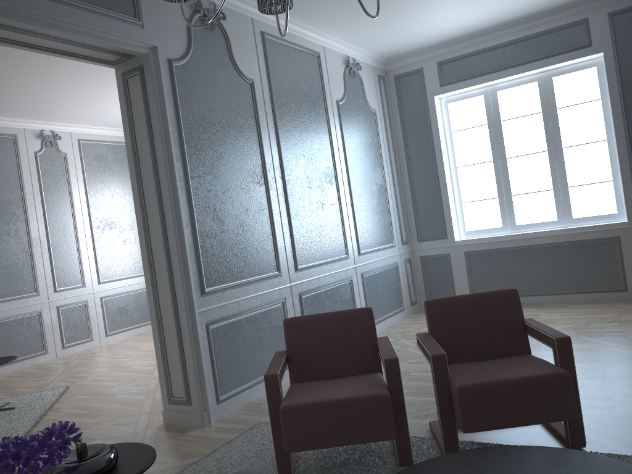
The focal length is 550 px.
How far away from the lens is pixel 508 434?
2.47 m

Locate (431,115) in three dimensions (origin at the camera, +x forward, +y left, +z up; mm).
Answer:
(5821, -1224, 1188)

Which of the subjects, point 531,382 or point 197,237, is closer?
point 531,382

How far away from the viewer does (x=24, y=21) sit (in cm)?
255

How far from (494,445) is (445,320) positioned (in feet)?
1.88

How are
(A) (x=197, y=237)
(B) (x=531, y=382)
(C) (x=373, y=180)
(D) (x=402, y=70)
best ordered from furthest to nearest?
(D) (x=402, y=70) > (C) (x=373, y=180) > (A) (x=197, y=237) > (B) (x=531, y=382)

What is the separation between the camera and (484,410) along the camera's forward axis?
6.92 feet

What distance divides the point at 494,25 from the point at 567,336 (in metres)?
3.96

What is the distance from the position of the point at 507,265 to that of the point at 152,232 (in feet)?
12.1

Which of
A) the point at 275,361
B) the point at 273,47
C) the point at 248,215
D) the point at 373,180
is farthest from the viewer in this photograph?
the point at 373,180

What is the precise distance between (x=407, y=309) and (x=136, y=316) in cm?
368

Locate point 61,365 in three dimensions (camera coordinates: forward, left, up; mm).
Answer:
(5798, 2697, -1458)

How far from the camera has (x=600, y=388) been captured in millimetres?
2877

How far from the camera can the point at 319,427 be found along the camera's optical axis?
2.17m

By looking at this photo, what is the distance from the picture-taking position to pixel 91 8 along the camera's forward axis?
2847 millimetres

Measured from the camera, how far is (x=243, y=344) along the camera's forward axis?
3.54 metres

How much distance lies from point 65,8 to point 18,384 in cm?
381

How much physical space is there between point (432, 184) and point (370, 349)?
354cm

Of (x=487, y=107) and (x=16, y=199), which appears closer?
(x=487, y=107)

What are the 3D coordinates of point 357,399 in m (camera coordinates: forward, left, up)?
(2.17, -0.16, -0.68)

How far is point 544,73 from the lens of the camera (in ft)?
17.6

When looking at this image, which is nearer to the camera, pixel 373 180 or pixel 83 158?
pixel 373 180

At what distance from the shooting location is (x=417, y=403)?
120 inches
